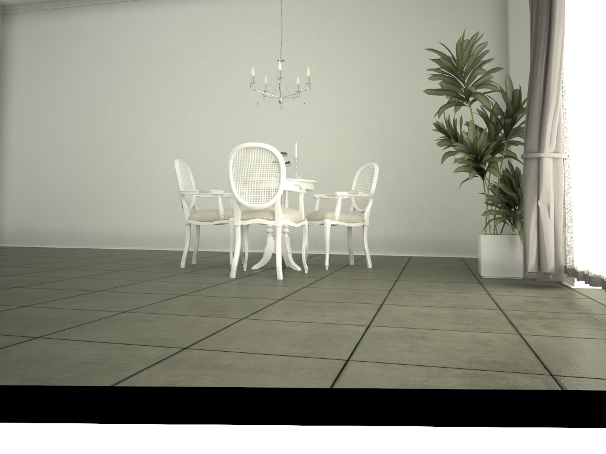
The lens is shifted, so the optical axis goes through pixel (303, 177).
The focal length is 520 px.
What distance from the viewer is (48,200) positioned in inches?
328

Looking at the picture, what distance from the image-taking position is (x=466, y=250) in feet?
22.2

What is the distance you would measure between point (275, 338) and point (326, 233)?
2880 millimetres

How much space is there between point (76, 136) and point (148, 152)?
130 centimetres

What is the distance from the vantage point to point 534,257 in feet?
11.8

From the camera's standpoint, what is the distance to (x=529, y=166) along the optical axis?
12.1 feet

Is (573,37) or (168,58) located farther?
(168,58)

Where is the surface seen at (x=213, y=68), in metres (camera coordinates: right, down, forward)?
(-1.33, -1.64, 7.82)

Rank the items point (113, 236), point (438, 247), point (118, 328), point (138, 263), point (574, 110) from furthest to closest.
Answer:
point (113, 236), point (438, 247), point (138, 263), point (574, 110), point (118, 328)

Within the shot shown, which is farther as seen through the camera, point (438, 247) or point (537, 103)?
point (438, 247)

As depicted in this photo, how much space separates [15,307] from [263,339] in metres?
1.49

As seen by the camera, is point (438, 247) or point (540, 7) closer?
point (540, 7)

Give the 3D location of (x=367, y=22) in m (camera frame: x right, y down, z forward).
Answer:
(0.91, -2.18, 7.31)

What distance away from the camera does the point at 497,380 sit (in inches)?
59.4

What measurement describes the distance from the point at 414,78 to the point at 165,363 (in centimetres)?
608

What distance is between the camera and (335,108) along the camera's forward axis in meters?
7.32

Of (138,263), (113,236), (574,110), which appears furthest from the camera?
(113,236)

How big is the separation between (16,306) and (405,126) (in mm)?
5399

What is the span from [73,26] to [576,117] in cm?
779

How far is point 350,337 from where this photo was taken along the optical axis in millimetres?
2058

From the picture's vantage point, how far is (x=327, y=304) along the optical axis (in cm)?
285

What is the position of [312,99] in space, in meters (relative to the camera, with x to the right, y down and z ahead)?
(0.13, -1.11, 7.42)

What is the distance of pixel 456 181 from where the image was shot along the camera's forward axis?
270 inches
